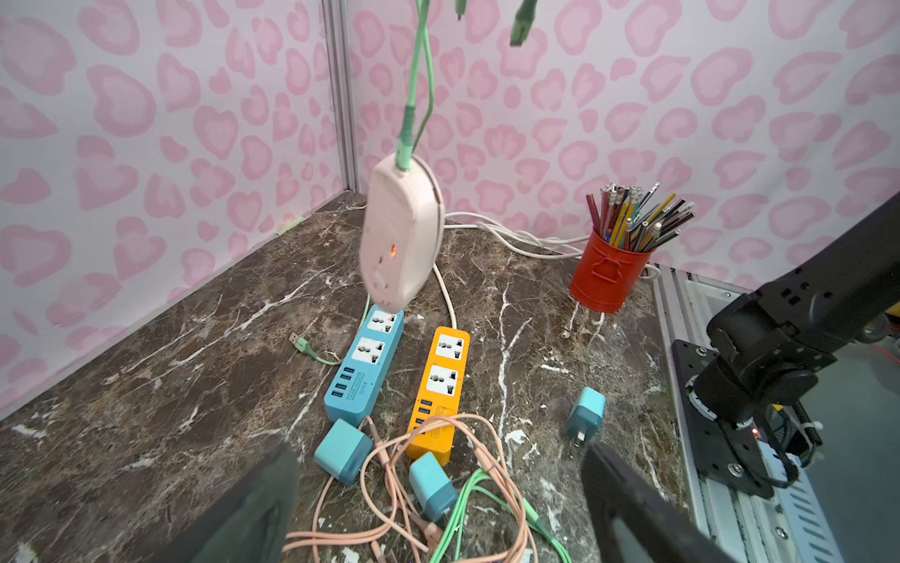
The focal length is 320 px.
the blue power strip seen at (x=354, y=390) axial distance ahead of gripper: 21 cm
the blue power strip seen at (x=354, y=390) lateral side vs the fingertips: left
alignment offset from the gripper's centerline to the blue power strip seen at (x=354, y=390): left: 10 cm, down: 18 cm
